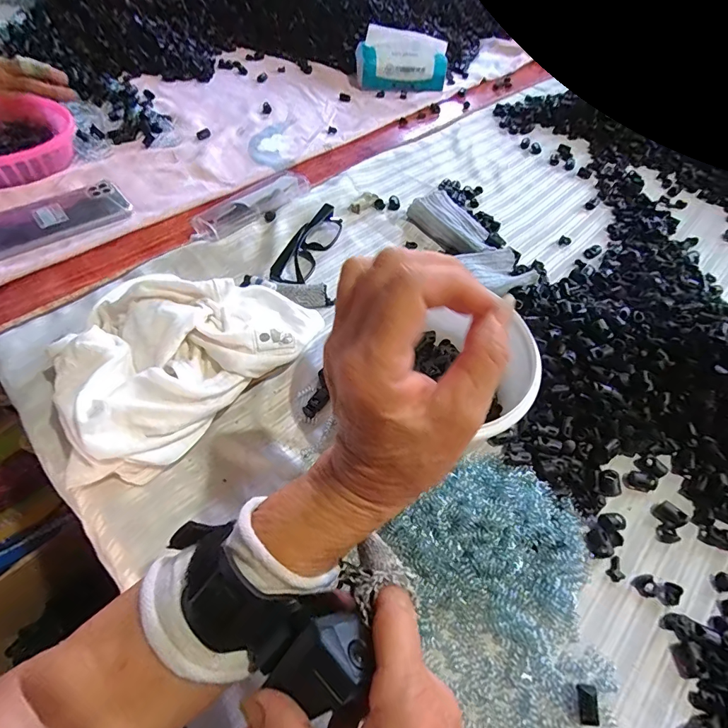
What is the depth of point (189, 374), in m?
0.34
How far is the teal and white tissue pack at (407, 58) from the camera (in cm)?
78.2
